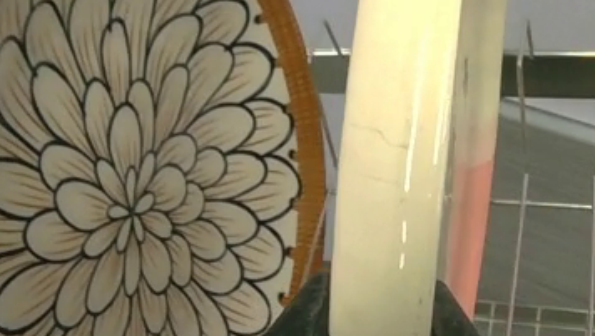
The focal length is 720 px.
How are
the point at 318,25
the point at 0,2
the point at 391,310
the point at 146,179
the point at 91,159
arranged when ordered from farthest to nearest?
the point at 318,25 → the point at 146,179 → the point at 91,159 → the point at 0,2 → the point at 391,310

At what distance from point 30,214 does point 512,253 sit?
1.742 feet

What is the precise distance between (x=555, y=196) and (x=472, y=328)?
626 millimetres

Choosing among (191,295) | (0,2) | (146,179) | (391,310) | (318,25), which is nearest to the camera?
(391,310)

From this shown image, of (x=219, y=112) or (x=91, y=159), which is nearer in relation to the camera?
(x=91, y=159)

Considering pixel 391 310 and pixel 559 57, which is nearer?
pixel 391 310

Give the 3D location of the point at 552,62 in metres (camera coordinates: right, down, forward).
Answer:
(0.108, -0.045, 0.297)

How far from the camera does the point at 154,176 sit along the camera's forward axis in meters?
0.258

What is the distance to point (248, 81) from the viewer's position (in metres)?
0.296

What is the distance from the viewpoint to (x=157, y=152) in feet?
0.850

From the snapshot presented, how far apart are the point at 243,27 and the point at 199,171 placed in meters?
0.057

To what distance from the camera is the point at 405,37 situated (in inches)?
3.96

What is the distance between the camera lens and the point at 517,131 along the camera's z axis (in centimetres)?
75.4

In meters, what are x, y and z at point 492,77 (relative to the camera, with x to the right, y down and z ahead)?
(0.076, -0.035, 0.277)

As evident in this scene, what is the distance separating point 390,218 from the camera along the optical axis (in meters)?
0.100

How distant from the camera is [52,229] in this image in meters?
0.213

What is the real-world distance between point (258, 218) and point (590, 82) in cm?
15.2

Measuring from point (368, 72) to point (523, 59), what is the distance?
220mm

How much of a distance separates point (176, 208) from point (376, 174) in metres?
0.178

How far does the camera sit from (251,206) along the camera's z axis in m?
0.307

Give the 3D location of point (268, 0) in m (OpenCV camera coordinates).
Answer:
(-0.010, -0.063, 0.281)

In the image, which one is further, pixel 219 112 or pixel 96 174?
pixel 219 112

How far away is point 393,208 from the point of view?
0.329 feet
